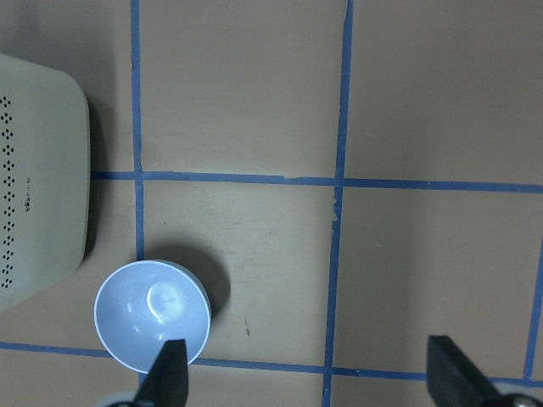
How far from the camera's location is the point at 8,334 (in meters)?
0.533

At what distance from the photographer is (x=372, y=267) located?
0.478 metres

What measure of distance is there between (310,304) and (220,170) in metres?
0.201

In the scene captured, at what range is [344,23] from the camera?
0.445 meters

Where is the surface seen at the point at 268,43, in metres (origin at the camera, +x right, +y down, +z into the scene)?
(-0.006, -0.187, 0.455)

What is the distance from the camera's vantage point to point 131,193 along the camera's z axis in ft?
1.615

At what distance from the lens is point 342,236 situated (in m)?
0.477

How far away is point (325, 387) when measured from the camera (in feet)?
1.653

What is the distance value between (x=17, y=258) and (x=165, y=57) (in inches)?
10.65

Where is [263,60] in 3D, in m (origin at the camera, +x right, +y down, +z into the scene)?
(-0.012, -0.168, 0.458)

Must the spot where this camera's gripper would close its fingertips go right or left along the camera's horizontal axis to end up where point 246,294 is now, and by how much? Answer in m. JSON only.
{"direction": "left", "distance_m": 0.047}

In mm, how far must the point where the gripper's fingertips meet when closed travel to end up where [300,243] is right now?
323

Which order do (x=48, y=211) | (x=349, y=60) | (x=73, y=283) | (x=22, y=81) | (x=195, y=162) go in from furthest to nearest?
(x=73, y=283)
(x=195, y=162)
(x=349, y=60)
(x=48, y=211)
(x=22, y=81)

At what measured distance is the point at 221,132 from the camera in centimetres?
47.2

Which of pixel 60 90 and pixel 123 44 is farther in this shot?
pixel 123 44

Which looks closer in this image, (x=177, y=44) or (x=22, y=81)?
(x=22, y=81)

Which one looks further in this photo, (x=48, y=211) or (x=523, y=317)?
(x=523, y=317)

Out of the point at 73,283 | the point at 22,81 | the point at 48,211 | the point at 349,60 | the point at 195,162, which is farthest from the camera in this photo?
the point at 73,283

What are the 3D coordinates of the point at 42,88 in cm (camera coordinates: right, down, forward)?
(-23.1, -11.7, 39.2)

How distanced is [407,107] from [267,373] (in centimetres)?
37.2

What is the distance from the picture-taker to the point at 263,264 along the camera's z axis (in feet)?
1.607

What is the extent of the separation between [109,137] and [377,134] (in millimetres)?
324

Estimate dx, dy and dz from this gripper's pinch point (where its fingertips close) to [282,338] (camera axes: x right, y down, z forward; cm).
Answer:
(-0.1, 11.2, 34.0)

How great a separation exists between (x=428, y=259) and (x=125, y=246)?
37.8 cm

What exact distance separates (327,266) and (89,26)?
16.03 inches

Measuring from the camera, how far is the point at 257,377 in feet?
1.673

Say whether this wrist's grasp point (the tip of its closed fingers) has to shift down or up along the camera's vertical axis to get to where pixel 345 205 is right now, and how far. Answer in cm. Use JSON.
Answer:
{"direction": "up", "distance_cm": 5.7}
